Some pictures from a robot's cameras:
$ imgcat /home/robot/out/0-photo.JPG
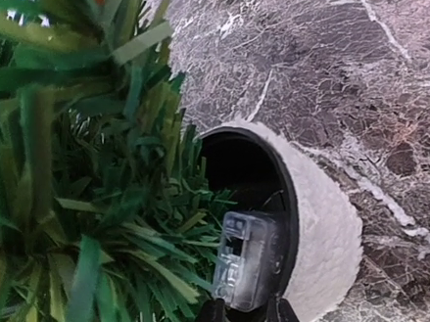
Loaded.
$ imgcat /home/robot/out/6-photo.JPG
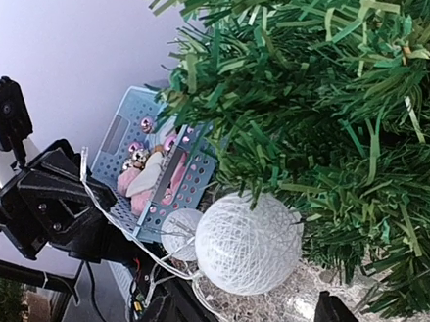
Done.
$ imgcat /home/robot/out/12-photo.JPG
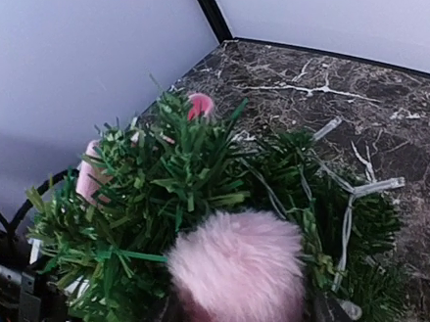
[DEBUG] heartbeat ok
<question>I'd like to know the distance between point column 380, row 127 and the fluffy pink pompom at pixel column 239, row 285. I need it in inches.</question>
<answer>roughly 16 inches</answer>
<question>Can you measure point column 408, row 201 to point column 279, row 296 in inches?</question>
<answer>I get 13 inches.</answer>
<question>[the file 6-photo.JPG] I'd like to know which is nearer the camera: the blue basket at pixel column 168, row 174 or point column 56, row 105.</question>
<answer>Closer: the blue basket at pixel column 168, row 174</answer>
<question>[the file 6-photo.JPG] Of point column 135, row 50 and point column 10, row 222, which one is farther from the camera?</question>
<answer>Farther: point column 135, row 50</answer>
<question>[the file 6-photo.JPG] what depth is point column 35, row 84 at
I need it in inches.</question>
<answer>Its depth is about 23 inches.</answer>
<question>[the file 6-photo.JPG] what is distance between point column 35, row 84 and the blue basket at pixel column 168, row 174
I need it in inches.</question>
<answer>They're about 15 inches apart.</answer>
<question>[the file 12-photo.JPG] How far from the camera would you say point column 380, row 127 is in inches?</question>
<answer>Somewhere near 17 inches.</answer>
